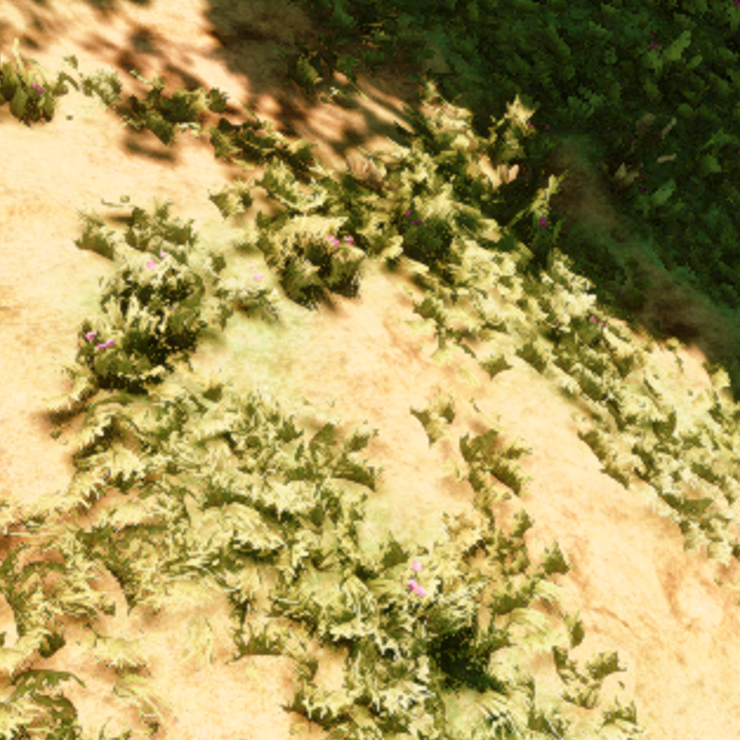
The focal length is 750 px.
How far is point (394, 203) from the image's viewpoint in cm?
655

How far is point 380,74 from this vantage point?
783cm

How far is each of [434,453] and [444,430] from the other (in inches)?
7.0

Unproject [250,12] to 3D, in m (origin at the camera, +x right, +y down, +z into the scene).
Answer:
(-1.16, -3.33, 7.60)

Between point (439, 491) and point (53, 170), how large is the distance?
3.33 metres

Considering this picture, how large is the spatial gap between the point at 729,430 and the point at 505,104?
4009 millimetres

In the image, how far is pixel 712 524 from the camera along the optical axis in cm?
542

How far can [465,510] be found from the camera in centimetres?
448

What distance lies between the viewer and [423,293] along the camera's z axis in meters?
5.89

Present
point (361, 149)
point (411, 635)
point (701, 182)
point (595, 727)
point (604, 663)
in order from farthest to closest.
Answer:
1. point (701, 182)
2. point (361, 149)
3. point (604, 663)
4. point (595, 727)
5. point (411, 635)

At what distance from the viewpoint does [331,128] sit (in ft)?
22.7

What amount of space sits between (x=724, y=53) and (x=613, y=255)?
389 cm

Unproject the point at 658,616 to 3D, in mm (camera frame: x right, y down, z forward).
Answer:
(1801, 1569, 4697)

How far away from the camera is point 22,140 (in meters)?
5.26

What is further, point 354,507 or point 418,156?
point 418,156

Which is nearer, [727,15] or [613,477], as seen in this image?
[613,477]

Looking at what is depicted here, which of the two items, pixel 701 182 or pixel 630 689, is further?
pixel 701 182

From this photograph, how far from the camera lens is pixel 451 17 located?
867cm

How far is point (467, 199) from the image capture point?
694cm

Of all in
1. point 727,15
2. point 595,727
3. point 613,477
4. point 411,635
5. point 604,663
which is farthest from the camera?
point 727,15

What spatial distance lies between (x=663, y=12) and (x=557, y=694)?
8.53 metres

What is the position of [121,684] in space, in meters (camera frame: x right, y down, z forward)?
(-1.10, 1.40, 3.12)

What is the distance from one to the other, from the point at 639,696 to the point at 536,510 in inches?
49.1
